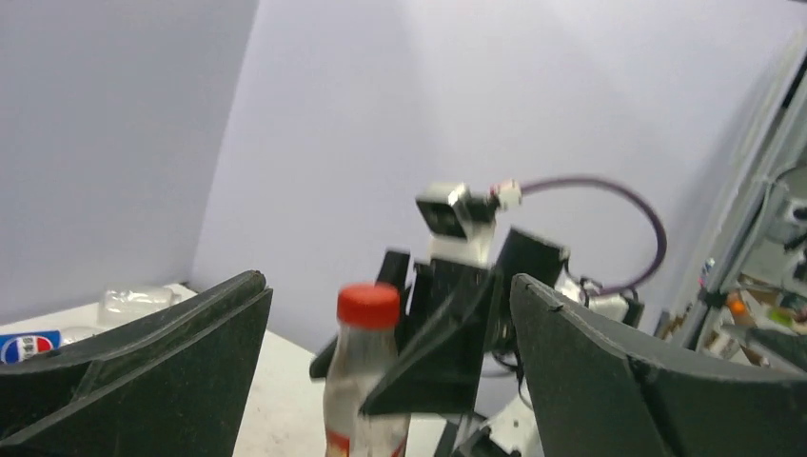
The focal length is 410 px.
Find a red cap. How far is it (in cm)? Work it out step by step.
Location: (368, 305)
Endpoints: (337, 306), (399, 306)
Span in pixels = 399 - 337 = 62 px
Physical span ~ 3.8 cm
Depth = focal length * physical span / span in pixels = 410 * 3.8 / 62 = 25.1 cm
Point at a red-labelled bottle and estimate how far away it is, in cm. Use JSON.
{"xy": [363, 435], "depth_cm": 24.9}
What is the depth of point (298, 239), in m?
0.929
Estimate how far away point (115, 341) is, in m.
0.082
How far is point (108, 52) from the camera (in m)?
0.654
